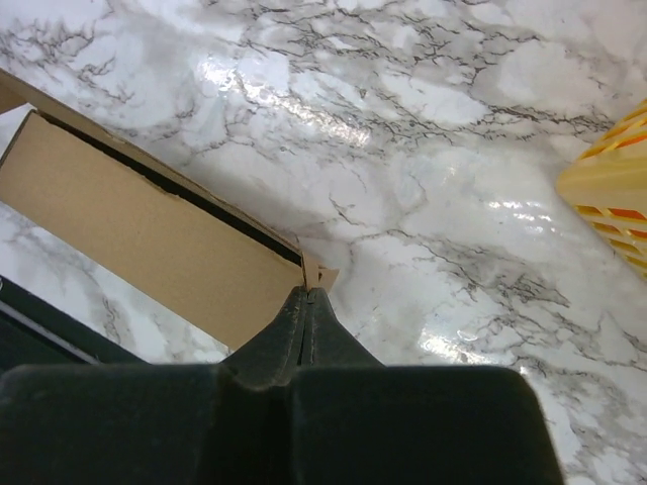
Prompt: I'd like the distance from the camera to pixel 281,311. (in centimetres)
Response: Around 11.7 cm.

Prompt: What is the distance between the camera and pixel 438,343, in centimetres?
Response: The camera is 29.5 cm from pixel 438,343.

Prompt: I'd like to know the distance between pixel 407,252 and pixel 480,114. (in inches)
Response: Roughly 4.2 in.

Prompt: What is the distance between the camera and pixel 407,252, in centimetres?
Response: About 29.1 cm.

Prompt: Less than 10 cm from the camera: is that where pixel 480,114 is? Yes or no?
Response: no

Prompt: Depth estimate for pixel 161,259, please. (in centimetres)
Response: Looks like 19.8 cm.

